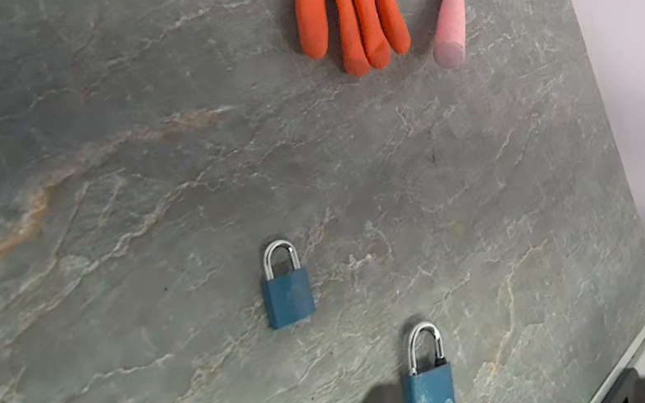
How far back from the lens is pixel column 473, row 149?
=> 464 mm.
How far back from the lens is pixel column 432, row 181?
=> 429 mm.
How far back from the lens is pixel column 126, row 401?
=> 295 mm.
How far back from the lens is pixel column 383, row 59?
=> 392 mm.
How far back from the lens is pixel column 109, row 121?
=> 308 mm.
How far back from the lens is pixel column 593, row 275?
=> 543 mm.
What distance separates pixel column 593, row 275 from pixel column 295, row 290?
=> 356 mm.
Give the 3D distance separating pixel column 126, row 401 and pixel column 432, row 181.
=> 226 mm.
